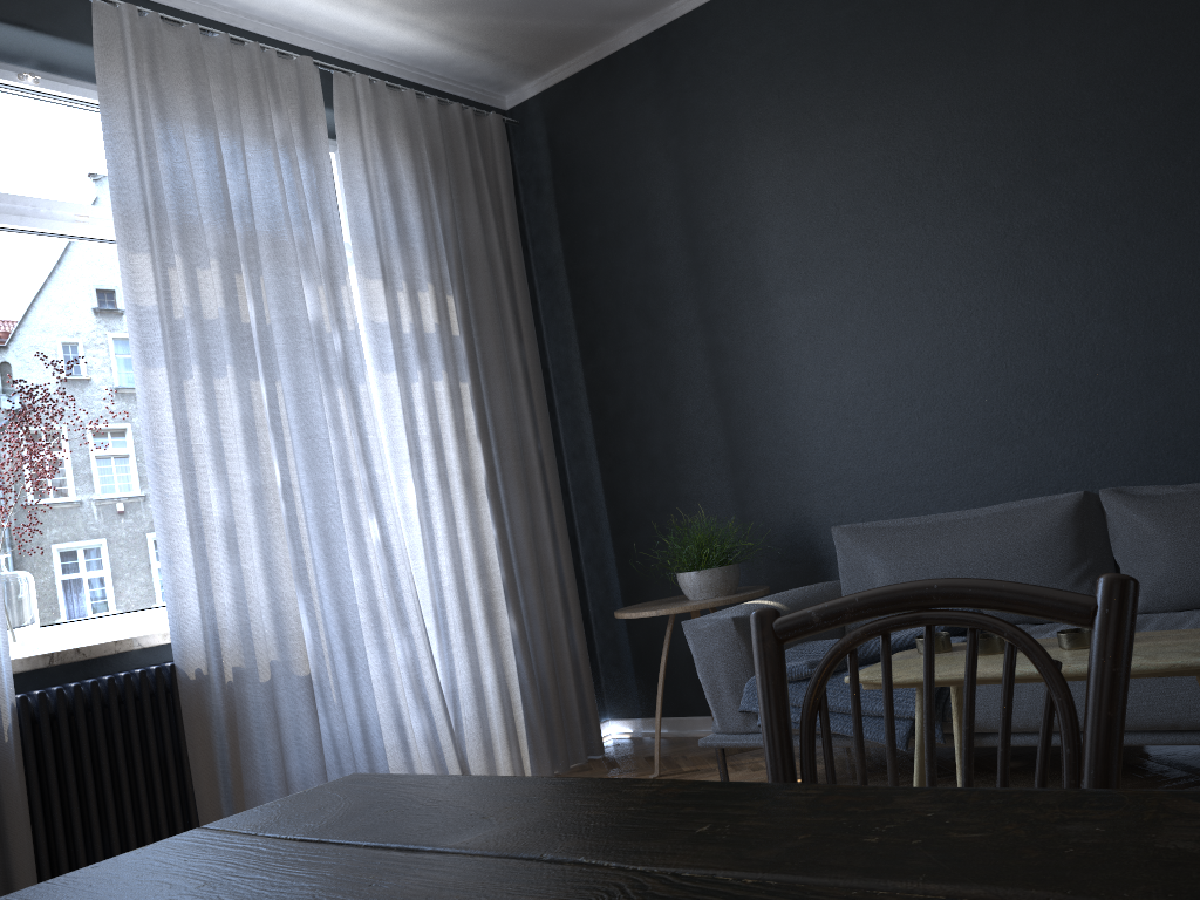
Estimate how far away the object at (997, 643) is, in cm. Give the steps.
Edges: (914, 642), (1090, 640)
Physical size ≈ 34.8 cm
Size in pixels = √((1090 − 914)² + (642 − 640)²) = 176 px
Focal length ≈ 1040 px
Depth = focal length × physical size ÷ size in pixels = 1040 × 34.8 ÷ 176 = 205.6 cm
